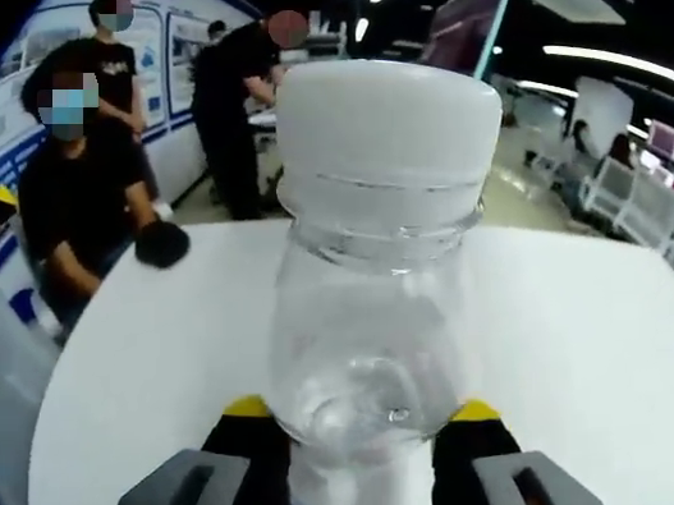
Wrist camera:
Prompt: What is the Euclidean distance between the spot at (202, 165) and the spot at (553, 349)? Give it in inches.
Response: 125 inches.

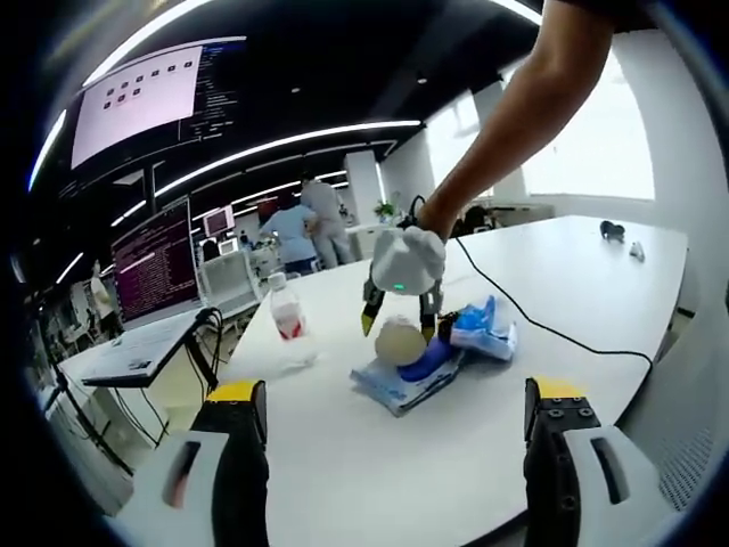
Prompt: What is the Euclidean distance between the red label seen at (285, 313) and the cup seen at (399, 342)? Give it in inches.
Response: 8 inches.

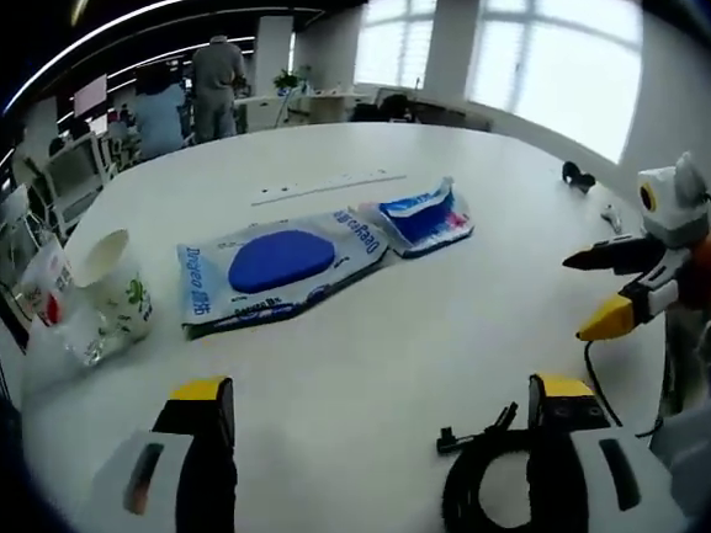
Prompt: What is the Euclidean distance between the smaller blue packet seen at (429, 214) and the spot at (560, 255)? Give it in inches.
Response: 9 inches.

